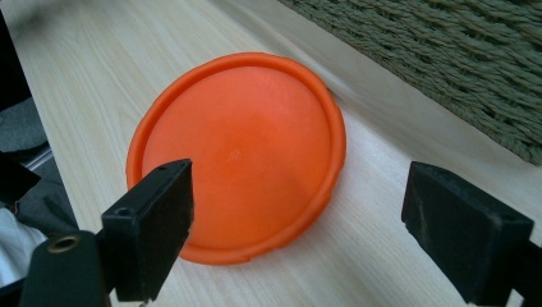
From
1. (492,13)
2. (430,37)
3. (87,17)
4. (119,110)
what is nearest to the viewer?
(492,13)

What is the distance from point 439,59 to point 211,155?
0.506 feet

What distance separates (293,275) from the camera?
15.9 centimetres

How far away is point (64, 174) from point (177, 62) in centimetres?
13.8

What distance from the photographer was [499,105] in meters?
0.14

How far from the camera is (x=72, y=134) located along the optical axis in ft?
0.83

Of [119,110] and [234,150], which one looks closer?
[234,150]

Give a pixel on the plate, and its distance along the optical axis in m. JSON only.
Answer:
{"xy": [249, 128], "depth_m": 0.200}

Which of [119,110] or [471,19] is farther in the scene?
[119,110]

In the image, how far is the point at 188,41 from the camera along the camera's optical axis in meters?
0.27

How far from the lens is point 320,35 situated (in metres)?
0.23

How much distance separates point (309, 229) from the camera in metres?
0.17

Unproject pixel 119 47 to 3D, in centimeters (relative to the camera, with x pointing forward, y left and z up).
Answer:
(29.2, 16.0, 11.2)

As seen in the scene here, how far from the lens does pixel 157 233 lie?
0.07m

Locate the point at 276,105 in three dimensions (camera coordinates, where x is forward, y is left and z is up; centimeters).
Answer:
(19.8, -0.4, 3.4)

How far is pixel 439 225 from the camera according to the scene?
79 mm

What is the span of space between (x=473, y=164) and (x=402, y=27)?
91 millimetres

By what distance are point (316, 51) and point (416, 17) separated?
85mm
